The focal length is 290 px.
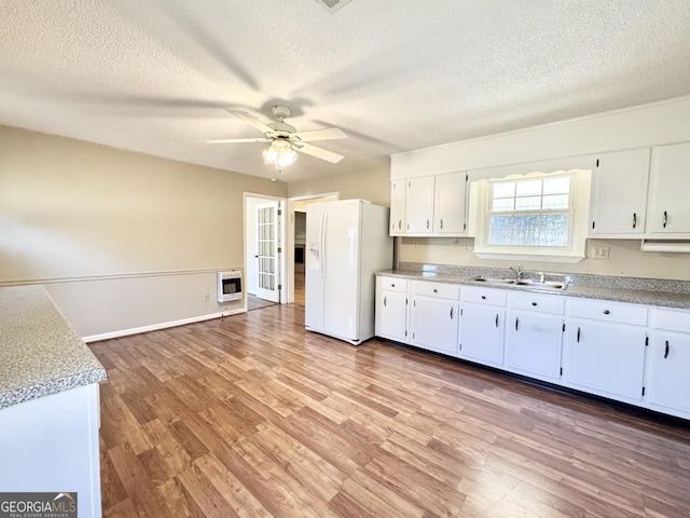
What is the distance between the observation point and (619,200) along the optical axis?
96.9 inches

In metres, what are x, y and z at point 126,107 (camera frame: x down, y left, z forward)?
(-1.30, 1.87, 2.47)

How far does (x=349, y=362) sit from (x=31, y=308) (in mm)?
2467

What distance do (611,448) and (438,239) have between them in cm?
241

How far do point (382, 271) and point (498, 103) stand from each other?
7.16ft

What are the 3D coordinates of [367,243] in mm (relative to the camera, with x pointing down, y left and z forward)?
(-194, -274, 3580)

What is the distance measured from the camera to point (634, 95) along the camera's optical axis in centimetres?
218

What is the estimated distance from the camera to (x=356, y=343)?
140 inches

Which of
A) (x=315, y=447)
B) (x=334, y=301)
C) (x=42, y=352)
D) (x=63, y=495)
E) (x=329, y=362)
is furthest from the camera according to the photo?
(x=334, y=301)

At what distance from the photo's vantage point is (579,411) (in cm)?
226

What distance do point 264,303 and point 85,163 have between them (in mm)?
3367

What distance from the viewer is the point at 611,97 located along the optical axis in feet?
7.27

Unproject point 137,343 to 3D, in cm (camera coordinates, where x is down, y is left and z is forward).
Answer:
(103, 252, 350)

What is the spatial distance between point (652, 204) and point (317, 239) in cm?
324

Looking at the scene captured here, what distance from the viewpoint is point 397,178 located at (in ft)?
12.3

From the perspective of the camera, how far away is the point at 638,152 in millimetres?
2359

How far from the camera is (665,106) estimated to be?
7.38 ft

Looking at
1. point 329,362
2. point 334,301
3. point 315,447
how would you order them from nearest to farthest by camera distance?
point 315,447 < point 329,362 < point 334,301

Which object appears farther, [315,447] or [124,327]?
[124,327]

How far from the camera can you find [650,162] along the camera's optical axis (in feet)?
7.64

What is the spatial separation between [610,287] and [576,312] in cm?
60

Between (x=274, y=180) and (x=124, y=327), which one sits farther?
(x=274, y=180)

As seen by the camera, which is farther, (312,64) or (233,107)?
(233,107)
